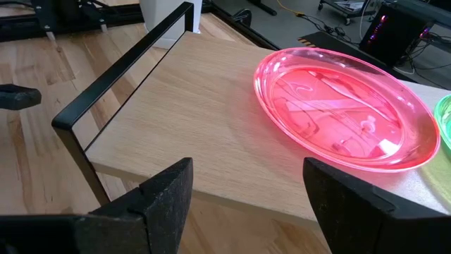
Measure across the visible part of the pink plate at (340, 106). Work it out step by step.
Real span ~ 15.2 cm
Edge pixels: (256, 70), (435, 152)
Span in the image = sqrt((435 - 256)**2 + (152 - 70)**2) = 197 px
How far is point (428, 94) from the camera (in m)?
0.247
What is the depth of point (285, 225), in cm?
28.2
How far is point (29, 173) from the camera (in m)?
0.283
